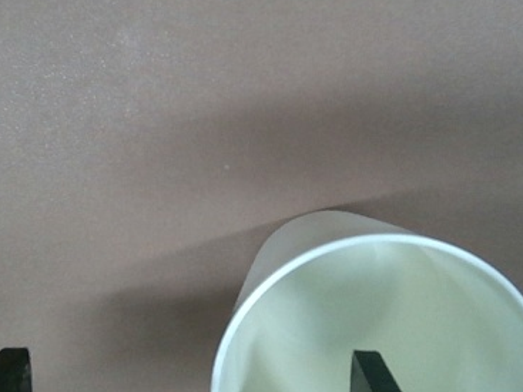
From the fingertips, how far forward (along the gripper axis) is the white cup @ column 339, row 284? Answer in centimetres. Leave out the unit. 4.0
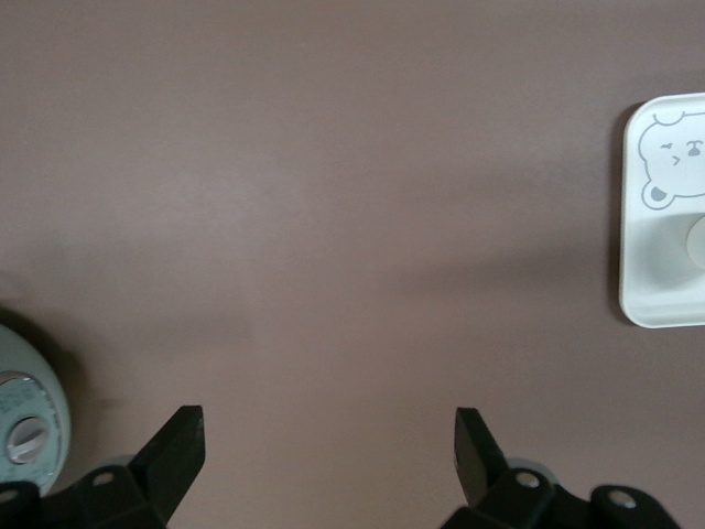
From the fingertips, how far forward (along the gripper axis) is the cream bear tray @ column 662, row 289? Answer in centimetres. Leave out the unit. 26.7
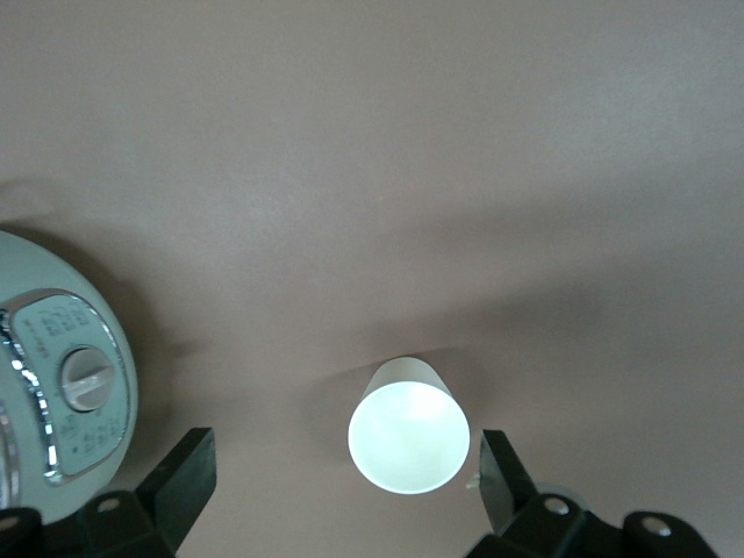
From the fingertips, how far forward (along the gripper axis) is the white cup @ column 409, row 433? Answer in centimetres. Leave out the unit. 11.9
